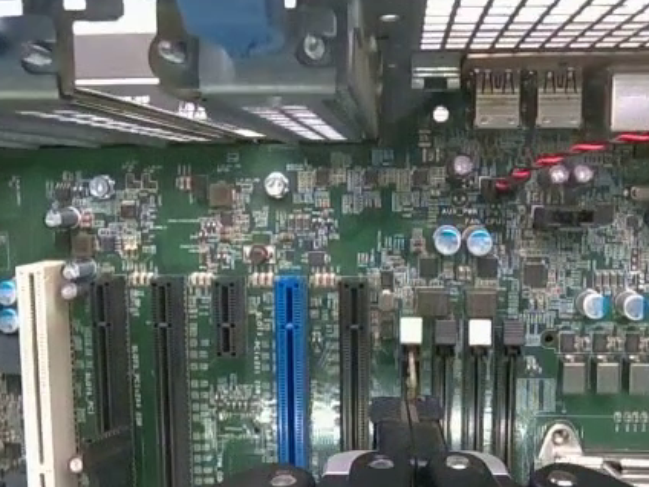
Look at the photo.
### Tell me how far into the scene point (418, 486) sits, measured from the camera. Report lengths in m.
approximately 0.112 metres

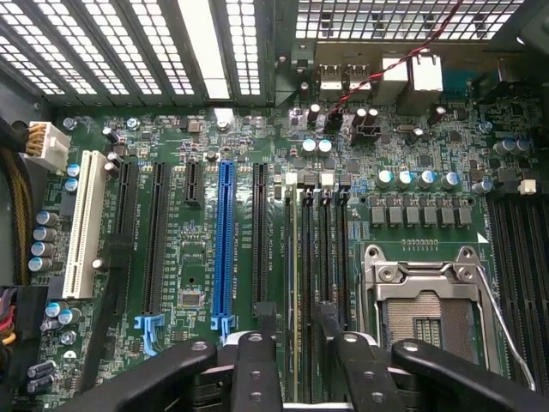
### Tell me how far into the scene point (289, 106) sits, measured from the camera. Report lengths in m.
approximately 0.225 metres

